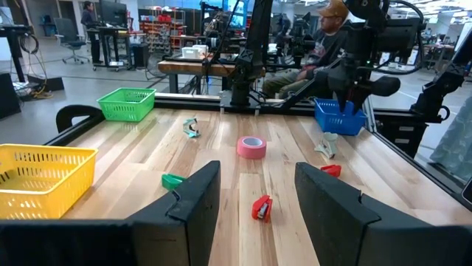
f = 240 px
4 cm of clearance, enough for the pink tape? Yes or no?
No.

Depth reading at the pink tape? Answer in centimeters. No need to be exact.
51 cm.

